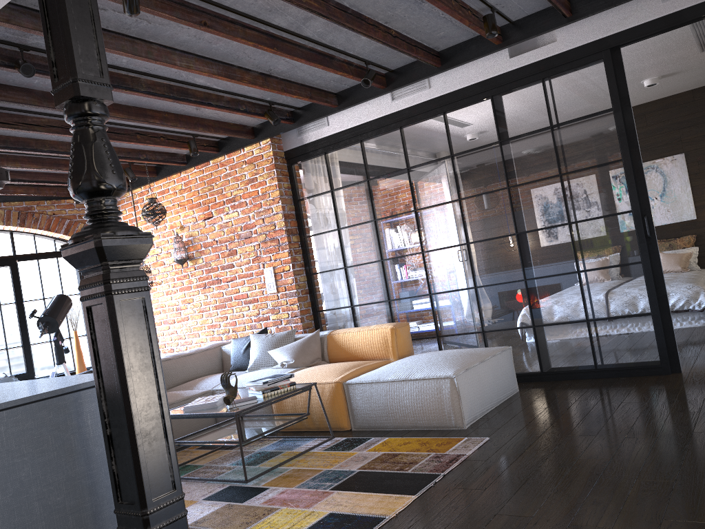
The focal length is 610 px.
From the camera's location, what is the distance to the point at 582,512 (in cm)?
233

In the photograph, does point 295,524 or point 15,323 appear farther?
point 15,323

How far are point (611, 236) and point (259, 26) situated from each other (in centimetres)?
288

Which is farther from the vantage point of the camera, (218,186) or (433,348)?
(218,186)

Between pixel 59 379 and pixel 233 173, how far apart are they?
4211mm

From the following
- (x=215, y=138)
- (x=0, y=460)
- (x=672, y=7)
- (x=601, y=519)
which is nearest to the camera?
(x=0, y=460)

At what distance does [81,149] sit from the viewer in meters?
1.80

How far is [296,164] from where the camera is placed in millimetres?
6087

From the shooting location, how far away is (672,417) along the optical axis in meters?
3.32

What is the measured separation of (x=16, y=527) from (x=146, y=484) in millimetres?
398

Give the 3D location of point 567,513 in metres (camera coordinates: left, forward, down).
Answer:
(-0.83, 2.34, 0.94)

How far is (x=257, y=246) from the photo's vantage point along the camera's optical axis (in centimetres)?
618

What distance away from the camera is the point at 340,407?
14.2ft

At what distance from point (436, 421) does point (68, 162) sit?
4.47 meters

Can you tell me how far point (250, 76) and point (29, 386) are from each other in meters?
2.98

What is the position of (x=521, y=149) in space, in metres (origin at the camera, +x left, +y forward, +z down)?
(-1.33, 4.81, -0.93)

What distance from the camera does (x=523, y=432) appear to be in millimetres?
3533

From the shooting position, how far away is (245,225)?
6260mm

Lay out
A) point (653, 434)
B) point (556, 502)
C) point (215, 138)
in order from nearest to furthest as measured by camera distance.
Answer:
point (556, 502) < point (653, 434) < point (215, 138)

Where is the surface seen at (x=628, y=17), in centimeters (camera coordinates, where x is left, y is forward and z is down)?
(-193, 428, -176)

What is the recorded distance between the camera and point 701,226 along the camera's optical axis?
7821 millimetres

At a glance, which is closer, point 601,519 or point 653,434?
point 601,519

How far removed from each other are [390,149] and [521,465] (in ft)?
10.7
